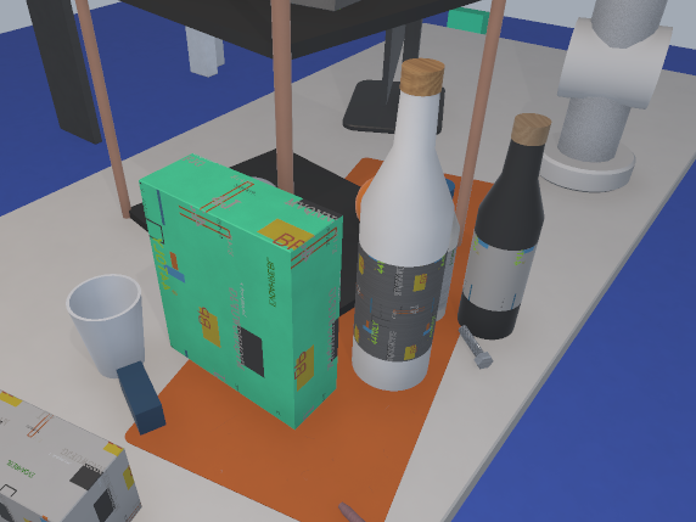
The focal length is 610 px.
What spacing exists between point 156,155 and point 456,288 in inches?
21.28

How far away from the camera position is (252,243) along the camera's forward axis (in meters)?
0.451

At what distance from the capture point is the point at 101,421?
544 millimetres

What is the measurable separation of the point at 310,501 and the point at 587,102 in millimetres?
658

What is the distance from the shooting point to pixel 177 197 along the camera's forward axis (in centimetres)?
48.3

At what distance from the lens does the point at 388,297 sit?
0.523 m

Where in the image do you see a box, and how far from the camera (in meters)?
(247, 282), 0.480 meters

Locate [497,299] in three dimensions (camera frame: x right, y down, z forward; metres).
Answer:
(0.147, 0.039, 0.622)

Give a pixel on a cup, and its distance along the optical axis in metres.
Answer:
(112, 334), 0.543 metres

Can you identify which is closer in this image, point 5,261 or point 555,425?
point 5,261

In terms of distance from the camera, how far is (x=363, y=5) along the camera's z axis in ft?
1.764

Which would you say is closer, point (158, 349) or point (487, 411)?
point (487, 411)

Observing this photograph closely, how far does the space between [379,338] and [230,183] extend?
192 mm

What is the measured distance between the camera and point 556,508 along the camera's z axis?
1.528 m

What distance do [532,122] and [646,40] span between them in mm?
380

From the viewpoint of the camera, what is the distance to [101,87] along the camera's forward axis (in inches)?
27.75

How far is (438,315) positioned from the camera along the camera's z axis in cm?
67.0

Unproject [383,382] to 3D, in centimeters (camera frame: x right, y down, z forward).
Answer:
(3.4, 11.6, 58.6)

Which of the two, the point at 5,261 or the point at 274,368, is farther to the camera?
the point at 5,261

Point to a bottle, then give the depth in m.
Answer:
(403, 241), 0.487 m
